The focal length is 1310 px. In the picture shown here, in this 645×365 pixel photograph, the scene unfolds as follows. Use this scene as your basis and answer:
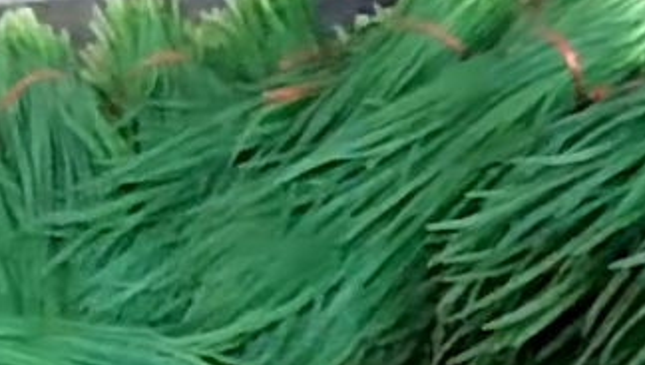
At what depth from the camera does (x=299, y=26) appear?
1319 millimetres

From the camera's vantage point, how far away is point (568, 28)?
105.1 cm

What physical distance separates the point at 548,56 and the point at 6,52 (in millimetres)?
493

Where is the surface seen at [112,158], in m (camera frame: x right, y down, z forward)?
(-0.172, -0.020, 1.071)

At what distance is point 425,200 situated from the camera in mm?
902

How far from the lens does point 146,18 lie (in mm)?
1255

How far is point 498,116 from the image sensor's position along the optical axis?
0.97 m

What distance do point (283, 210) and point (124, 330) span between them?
0.14 metres

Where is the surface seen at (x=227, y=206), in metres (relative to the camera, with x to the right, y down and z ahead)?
(-0.069, 0.017, 0.953)

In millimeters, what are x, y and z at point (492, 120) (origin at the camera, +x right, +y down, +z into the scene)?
(125, -46, 969)

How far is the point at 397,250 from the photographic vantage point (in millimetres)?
891

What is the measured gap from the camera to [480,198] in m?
0.89

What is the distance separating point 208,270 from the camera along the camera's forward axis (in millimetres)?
948

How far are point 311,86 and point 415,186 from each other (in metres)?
0.22

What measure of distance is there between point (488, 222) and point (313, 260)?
12.7 centimetres

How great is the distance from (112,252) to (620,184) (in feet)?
1.24

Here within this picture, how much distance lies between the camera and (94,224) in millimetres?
987

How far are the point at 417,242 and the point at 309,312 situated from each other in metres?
0.09
